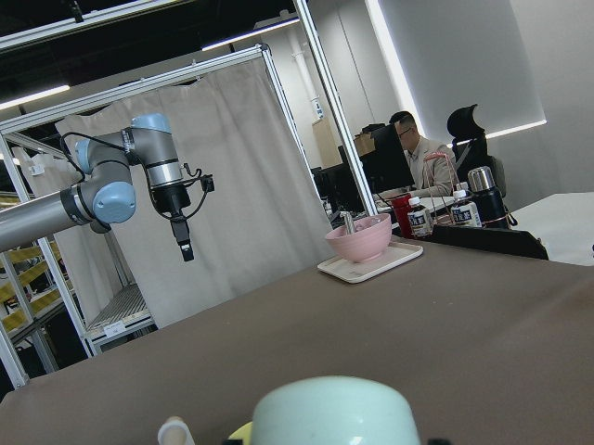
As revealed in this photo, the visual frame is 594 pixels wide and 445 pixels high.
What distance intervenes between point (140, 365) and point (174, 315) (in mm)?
848

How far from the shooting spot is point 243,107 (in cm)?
195.1

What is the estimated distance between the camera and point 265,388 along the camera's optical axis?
0.685m

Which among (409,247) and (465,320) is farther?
(409,247)

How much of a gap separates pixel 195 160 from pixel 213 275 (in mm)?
521

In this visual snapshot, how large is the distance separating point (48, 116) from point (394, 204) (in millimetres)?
1465

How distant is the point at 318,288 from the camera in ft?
3.690

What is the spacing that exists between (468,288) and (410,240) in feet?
1.597

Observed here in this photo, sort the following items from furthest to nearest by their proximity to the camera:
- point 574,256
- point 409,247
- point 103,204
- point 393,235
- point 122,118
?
point 122,118 > point 393,235 > point 409,247 > point 574,256 > point 103,204

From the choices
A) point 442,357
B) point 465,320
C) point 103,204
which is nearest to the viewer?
point 442,357

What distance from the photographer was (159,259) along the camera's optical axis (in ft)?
6.116

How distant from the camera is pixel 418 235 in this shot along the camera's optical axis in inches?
49.61

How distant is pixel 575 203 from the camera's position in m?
1.389

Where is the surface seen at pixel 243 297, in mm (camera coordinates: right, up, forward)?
(-169, -236, 1331)

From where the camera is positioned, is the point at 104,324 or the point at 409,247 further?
the point at 104,324

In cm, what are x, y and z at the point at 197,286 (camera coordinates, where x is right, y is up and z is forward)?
(-44.6, -29.1, 189.7)

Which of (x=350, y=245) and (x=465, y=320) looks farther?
(x=350, y=245)

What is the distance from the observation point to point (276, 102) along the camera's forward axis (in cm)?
197.8

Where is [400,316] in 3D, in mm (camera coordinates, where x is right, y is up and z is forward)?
(183, -171, 769)

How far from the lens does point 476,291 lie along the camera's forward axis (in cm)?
75.2

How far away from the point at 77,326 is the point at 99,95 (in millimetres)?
1005

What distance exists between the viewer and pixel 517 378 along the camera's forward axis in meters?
0.486

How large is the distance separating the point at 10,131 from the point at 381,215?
154.6 centimetres
